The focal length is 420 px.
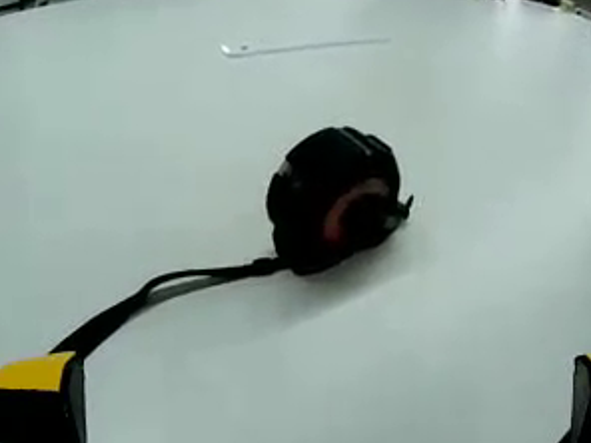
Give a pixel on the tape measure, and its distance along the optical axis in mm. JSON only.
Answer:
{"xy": [336, 200], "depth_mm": 237}

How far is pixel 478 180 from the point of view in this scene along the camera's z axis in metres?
0.372

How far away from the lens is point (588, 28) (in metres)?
1.238

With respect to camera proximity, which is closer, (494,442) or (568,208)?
(494,442)

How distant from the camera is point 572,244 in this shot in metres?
0.305

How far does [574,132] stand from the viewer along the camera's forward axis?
474mm

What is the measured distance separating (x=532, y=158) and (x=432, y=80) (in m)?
0.211

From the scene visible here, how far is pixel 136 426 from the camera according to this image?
189 millimetres

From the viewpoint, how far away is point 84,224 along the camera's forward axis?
29.6 cm

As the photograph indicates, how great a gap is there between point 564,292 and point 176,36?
0.652m

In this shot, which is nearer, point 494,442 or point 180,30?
point 494,442

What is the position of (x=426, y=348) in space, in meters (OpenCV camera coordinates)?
(0.075, 0.077, 0.236)

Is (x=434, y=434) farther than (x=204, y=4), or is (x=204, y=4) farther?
(x=204, y=4)

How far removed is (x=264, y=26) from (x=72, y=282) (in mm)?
602

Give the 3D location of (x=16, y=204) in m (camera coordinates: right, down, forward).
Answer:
(-0.239, -0.006, 0.304)

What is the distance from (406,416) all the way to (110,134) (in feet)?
1.188

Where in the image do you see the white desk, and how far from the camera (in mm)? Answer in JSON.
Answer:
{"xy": [216, 340], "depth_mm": 235}

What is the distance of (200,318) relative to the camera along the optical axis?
24.6 cm

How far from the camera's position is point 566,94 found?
22.95 inches
